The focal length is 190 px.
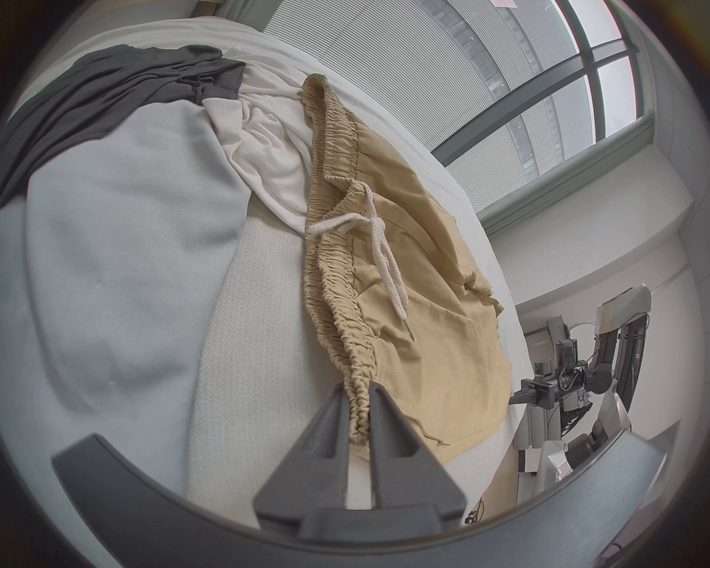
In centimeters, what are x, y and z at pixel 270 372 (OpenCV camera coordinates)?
(-4.4, 4.6, 9.0)

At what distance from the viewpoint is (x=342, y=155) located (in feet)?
0.448

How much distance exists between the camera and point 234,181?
0.097 metres

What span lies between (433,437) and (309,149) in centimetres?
26.3

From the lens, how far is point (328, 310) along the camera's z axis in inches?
4.38

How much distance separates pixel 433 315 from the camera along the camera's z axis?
0.195m

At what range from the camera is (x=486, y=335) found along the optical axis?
0.913ft

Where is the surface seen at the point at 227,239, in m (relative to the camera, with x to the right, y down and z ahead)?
(-0.072, -0.026, 0.096)

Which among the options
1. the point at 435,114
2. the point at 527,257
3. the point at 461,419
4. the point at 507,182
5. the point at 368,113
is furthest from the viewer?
the point at 527,257

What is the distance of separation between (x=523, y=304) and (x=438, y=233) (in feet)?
6.612

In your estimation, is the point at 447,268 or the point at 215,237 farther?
the point at 447,268

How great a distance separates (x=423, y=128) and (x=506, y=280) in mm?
1532

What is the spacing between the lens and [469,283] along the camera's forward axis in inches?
10.33

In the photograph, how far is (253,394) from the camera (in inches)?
3.13

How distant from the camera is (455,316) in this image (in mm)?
208

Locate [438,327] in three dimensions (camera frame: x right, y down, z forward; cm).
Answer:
(9.2, 4.8, 19.6)

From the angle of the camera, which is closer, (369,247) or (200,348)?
(200,348)

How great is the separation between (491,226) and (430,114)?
1.157 meters

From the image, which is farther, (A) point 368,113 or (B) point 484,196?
(B) point 484,196

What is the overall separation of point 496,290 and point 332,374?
65.2cm

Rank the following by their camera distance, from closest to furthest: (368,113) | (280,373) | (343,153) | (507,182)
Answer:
(280,373) → (343,153) → (368,113) → (507,182)

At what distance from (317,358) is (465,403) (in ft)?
0.641

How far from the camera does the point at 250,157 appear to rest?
10.2cm
